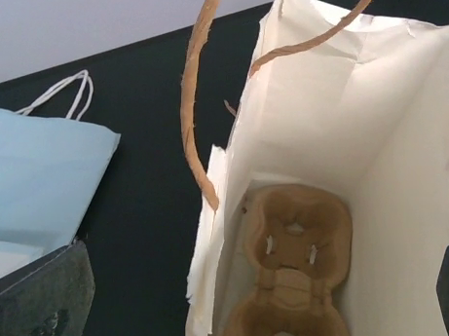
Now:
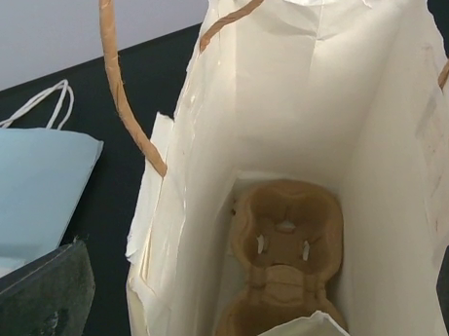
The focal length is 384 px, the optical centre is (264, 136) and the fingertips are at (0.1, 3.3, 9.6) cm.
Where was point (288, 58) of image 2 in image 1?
[325, 77]
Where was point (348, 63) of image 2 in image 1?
[382, 86]
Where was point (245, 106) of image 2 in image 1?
[272, 115]
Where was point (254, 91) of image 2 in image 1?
[284, 102]
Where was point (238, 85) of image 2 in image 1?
[268, 94]
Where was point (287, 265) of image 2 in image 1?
[295, 269]
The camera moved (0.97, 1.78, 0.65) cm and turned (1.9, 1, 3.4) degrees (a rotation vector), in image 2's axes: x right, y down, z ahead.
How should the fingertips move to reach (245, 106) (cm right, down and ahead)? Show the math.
Same point in image 1: (272, 115)
Lens distortion: small
Corrected for the turn = (272, 115) rotated by (-1.9, -1, -3.4) degrees = (264, 128)
Shift in y = 128 - 106 = 22 px
Pixels from centre = 128 - 136 = -8 px
Depth = (focal length × move down - pixels from centre × move ahead) / shift = (384 × 1.78 - (-8) × 0.65) / 22 = (683.52 - (-5.2)) / 22 = 688.72 / 22 = 31.3 cm
Right of the camera = (x - centre x) × depth / focal length = (245 - 264) × 31.3 / 384 = -1.5 cm
Down from the camera = (y - centre y) × depth / focal length = (106 - 136) × 31.3 / 384 = -2.4 cm
Offset = (right, down, depth) - fingertips = (-1.5, -2.4, 31.3) - (0.1, 3.3, 9.6) = (-1.6, -5.7, 21.7) cm
Is that point where the fingertips would close? no
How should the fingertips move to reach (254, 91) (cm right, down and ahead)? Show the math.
Same point in image 1: (284, 102)
Lens distortion: small
Corrected for the turn = (284, 102) rotated by (-1.9, -1, -3.4) degrees = (276, 114)
Shift in y = 114 - 91 = 23 px
Pixels from centre = 114 - 136 = -22 px
Depth = (focal length × move down - pixels from centre × move ahead) / shift = (384 × 1.78 - (-22) × 0.65) / 23 = (683.52 - (-14.3)) / 23 = 697.82 / 23 = 30.3 cm
Right of the camera = (x - centre x) × depth / focal length = (254 - 264) × 30.3 / 384 = -0.8 cm
Down from the camera = (y - centre y) × depth / focal length = (91 - 136) × 30.3 / 384 = -3.6 cm
Offset = (right, down, depth) - fingertips = (-0.8, -3.6, 30.3) - (0.1, 3.3, 9.6) = (-0.9, -6.9, 20.7) cm
Is that point where the fingertips would close? no
